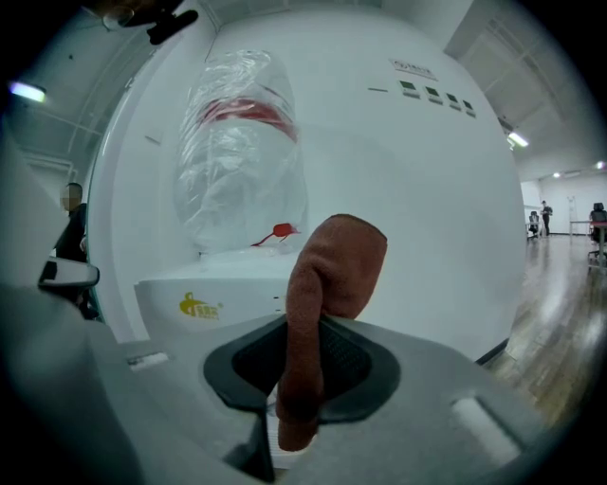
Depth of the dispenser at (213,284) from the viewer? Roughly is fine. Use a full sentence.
The camera is separated from the dispenser at (213,284) by 13 centimeters.
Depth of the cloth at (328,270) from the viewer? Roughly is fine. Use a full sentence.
The camera is separated from the cloth at (328,270) by 10 centimeters.
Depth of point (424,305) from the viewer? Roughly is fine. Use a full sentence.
The camera is separated from point (424,305) by 38 centimeters.
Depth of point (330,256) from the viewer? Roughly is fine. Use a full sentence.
The camera is separated from point (330,256) by 10 centimeters.
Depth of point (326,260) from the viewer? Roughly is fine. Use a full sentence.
The camera is separated from point (326,260) by 10 centimeters.
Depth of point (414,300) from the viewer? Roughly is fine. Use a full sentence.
The camera is separated from point (414,300) by 39 centimeters.
